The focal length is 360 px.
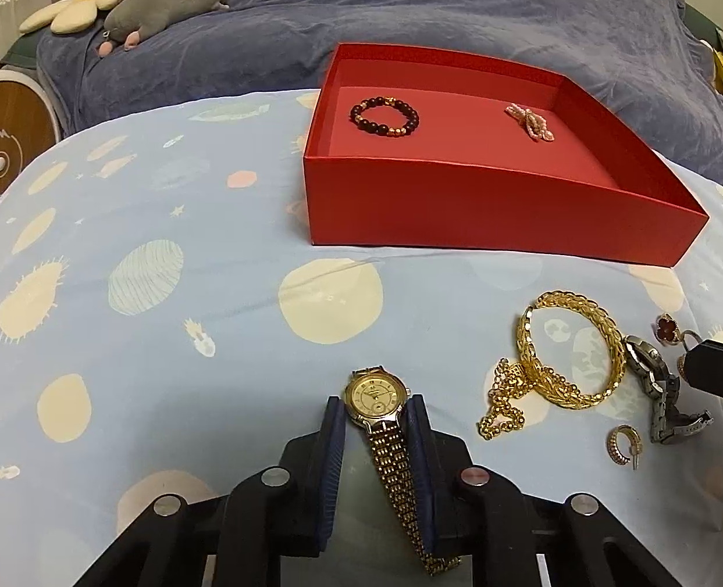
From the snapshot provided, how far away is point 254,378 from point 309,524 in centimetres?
7.6

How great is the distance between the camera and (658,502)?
0.304 ft

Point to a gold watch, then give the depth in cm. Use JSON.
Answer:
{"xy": [377, 395], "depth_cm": 12.2}

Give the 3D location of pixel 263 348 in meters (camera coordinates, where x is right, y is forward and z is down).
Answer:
(-0.040, 0.140, 0.022)

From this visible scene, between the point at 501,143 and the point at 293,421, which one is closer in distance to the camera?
the point at 293,421

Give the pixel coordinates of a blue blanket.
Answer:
(465, 6)

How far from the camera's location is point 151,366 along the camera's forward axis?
0.437 ft

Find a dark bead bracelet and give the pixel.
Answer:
(384,117)

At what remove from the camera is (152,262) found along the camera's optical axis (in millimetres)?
170

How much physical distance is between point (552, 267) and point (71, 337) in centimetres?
25.3

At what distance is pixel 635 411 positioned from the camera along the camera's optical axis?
121 mm

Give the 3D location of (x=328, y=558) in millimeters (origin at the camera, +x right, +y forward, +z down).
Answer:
(-11, 91, 83)

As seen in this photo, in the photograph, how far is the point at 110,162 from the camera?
0.246m

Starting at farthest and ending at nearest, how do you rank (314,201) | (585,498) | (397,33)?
(397,33) → (314,201) → (585,498)

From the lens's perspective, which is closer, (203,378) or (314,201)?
(203,378)

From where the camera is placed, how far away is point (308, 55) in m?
0.648

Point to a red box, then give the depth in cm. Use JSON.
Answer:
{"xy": [494, 215], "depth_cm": 15.8}

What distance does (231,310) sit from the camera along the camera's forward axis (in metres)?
0.152

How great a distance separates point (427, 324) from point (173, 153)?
9.31 inches

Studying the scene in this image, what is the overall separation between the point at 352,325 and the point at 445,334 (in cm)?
3.9

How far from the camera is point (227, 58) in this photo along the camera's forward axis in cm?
64.5
